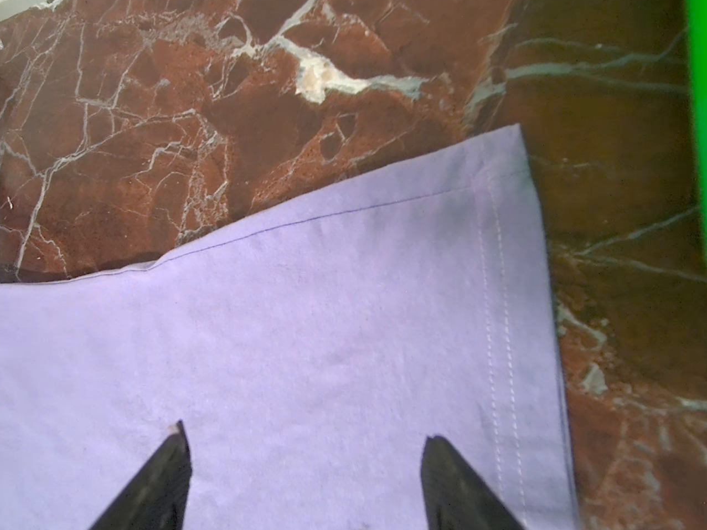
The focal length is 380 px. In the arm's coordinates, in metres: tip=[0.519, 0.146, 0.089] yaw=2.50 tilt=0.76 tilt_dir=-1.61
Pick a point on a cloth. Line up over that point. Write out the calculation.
Cloth: at (345, 329)
Spot straight below the gripper: (379, 386)
Offset right in the picture ≈ -0.015 m
Offset up in the picture ≈ 0.021 m
Picture right, in the arm's axes = (cos(yaw), sin(yaw)) = (cos(2.50), sin(2.50)) = (-0.801, 0.598)
Picture up, in the arm's axes = (-sin(yaw), cos(yaw)) = (-0.598, -0.801)
Move = offset right · picture right + offset up · picture up = -0.015 · (-0.801, 0.598) + 0.021 · (-0.598, -0.801) = (-0.001, -0.026) m
Goal = tip + move = (0.519, 0.146) + (-0.001, -0.026) = (0.518, 0.120) m
Distance to move = √((-0.001)² + (-0.026)²) = 0.026 m
Lined up already (within 0.02 m)? 0.026 ≥ 0.02, so no
